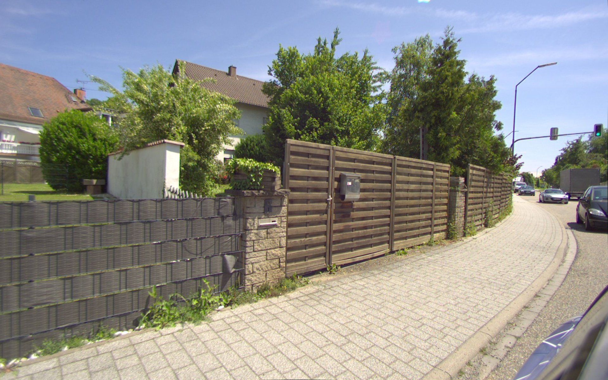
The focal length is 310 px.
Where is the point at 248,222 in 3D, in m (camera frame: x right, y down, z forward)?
(-0.60, 0.41, 3.69)

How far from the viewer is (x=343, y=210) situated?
5066 millimetres

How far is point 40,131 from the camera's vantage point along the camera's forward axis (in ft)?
44.2

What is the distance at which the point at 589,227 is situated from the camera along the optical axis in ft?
37.9

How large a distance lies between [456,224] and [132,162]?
358 inches

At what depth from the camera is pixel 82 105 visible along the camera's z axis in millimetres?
41799

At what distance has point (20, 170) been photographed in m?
26.3

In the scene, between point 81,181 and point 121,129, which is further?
point 81,181

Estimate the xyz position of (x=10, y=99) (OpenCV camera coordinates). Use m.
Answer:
(-31.45, -9.13, 34.16)

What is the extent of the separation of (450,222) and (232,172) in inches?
247

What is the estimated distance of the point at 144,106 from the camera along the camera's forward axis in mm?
8378

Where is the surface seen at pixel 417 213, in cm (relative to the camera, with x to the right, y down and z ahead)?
(252, 55, 676)

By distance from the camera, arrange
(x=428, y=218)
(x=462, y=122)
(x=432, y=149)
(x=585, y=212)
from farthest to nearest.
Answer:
1. (x=585, y=212)
2. (x=462, y=122)
3. (x=432, y=149)
4. (x=428, y=218)

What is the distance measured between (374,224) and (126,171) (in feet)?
26.9

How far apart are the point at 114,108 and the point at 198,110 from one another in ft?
8.36

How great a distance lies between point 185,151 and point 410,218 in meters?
5.27

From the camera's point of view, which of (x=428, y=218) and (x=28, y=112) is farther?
(x=28, y=112)

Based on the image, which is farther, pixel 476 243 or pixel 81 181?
pixel 81 181

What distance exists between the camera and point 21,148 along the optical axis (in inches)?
1303

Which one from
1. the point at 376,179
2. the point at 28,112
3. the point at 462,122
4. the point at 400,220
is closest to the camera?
the point at 376,179

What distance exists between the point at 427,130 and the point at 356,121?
4.86 meters

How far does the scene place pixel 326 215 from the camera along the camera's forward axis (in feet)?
15.6

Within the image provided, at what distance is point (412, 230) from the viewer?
6.61 meters
